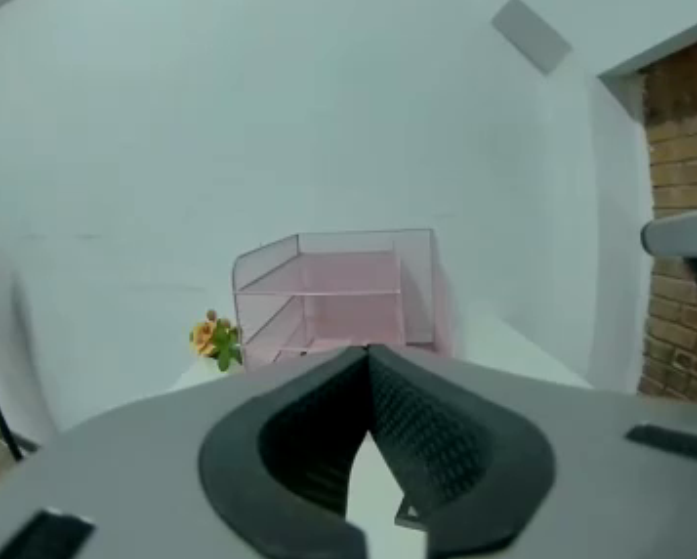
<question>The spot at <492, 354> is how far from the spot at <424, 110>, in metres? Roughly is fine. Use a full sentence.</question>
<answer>The estimated distance from the spot at <492, 354> to the spot at <424, 110> is 0.62 m.</answer>
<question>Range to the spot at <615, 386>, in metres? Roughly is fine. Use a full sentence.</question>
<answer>As far as I can tell, the spot at <615, 386> is 0.69 m from the camera.</answer>
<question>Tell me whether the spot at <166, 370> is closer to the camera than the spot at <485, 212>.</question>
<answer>no</answer>
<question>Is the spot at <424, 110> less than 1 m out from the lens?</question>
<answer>yes</answer>
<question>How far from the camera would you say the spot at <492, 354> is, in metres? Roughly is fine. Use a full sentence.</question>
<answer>The distance from the camera to the spot at <492, 354> is 0.63 m.</answer>
